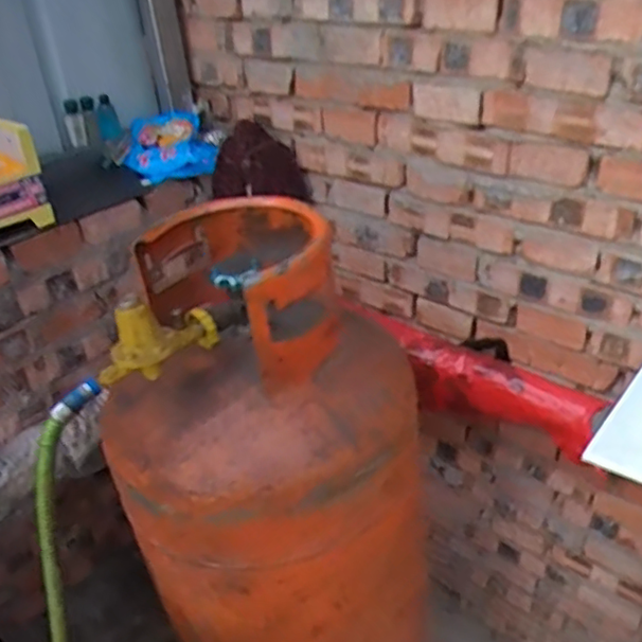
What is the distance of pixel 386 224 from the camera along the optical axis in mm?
1132

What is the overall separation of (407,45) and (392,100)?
0.085m

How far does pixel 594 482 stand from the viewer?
1089mm

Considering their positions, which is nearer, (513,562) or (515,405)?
(515,405)

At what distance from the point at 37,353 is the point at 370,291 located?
23.83 inches

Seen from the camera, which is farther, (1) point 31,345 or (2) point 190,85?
(2) point 190,85

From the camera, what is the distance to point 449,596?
1520mm

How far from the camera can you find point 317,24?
1059 mm

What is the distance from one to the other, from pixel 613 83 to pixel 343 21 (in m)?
0.411

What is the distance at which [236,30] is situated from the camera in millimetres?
1164

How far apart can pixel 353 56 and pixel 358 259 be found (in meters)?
0.349

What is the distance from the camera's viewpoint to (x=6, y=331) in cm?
110.8

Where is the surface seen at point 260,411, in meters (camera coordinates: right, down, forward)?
(-0.067, 0.100, 0.731)

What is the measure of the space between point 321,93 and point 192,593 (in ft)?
2.648

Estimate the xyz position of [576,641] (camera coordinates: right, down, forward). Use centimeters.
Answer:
(49.3, 61.7, 128.1)

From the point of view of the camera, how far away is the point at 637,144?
81.5cm

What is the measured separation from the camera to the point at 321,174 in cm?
120.4

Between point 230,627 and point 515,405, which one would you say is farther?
point 515,405

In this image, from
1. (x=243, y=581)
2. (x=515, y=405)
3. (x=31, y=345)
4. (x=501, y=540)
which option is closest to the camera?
(x=243, y=581)

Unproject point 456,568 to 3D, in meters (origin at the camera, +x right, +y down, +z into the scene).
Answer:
(0.294, 0.538, 1.447)

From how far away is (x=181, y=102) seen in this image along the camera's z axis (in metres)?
1.344

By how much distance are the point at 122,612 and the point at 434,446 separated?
2.450 ft

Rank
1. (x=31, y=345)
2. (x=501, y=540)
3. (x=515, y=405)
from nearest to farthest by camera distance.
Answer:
1. (x=515, y=405)
2. (x=31, y=345)
3. (x=501, y=540)
